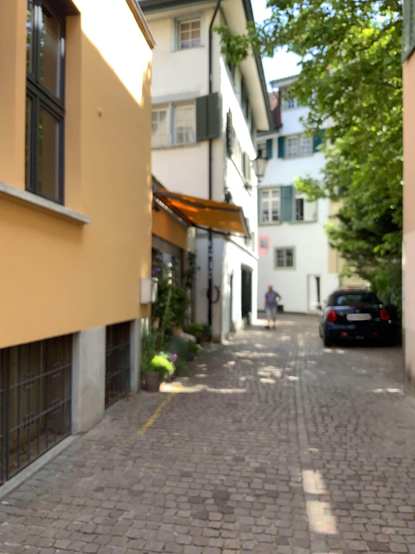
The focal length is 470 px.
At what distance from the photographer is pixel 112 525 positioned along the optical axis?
277cm

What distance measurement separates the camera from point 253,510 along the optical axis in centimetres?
300

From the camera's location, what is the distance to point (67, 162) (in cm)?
447

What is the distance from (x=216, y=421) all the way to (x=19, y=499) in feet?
7.38

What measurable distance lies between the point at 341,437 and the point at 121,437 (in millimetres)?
2083

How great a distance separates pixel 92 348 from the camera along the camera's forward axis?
4.72m

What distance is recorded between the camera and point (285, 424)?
485cm

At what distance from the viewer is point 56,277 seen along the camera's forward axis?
155 inches

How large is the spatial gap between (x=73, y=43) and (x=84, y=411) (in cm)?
358

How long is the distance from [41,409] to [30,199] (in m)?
1.77

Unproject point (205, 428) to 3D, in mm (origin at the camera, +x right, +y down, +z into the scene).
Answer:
(-30, 1532, 4664)

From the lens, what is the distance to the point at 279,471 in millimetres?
3609

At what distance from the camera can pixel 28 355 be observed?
3.62 metres

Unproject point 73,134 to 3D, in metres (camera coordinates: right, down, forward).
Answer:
(-1.31, -1.37, 4.53)

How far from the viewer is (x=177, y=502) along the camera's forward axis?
3.08m

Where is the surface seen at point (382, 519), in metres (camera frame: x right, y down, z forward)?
(1.09, 1.53, 2.91)
